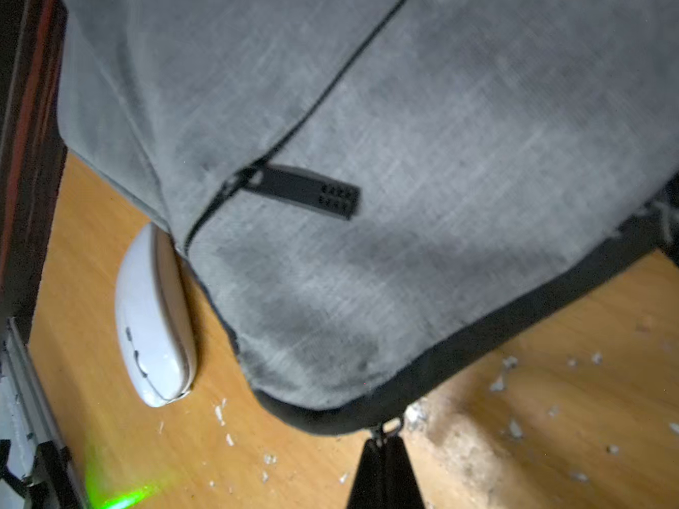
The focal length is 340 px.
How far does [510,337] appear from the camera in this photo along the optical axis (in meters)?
0.096

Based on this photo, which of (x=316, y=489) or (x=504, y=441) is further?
(x=316, y=489)

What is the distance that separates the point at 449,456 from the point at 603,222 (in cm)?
8.5

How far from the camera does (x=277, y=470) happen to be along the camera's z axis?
0.166 meters

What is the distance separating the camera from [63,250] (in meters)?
0.392

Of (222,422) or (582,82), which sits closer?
(582,82)

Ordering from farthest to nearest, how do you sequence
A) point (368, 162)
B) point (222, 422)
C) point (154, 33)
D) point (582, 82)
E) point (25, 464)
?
point (25, 464) > point (222, 422) > point (154, 33) > point (368, 162) > point (582, 82)

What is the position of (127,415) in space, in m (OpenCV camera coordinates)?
(-0.159, 0.114, 0.273)

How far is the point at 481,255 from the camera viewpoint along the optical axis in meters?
0.088

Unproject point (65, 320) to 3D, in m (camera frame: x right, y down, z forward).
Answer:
(-0.276, 0.063, 0.374)

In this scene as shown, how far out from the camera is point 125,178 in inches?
8.77

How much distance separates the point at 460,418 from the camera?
111 millimetres

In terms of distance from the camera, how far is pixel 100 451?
30.2cm

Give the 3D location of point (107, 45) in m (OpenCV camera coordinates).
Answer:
(-0.106, -0.090, 0.171)

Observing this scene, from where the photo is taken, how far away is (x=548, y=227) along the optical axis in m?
0.080

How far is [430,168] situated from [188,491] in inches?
9.06

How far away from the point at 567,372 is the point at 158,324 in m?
0.206

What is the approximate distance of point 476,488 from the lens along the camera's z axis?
107 millimetres

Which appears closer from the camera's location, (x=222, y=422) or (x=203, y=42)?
(x=203, y=42)

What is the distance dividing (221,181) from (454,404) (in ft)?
0.355

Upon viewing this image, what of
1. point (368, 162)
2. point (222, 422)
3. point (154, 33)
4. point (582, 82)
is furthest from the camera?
point (222, 422)

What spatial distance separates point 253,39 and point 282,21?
1.2 cm

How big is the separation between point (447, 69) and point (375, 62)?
2.1 centimetres
